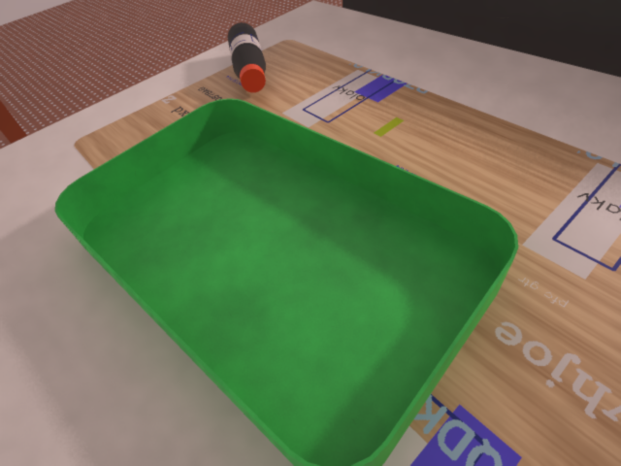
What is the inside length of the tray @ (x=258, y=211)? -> about 32 centimeters
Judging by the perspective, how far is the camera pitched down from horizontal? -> about 49 deg
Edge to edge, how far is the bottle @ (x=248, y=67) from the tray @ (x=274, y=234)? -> about 7 centimeters
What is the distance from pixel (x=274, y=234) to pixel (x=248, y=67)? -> about 24 centimeters
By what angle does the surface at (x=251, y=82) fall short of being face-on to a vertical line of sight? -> about 90 deg
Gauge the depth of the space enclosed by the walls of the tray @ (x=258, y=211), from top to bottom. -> about 4 centimeters
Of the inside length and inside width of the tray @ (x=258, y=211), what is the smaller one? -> about 20 centimeters
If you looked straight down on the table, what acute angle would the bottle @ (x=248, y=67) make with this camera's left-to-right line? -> about 78 deg
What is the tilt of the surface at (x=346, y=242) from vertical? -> about 90 deg
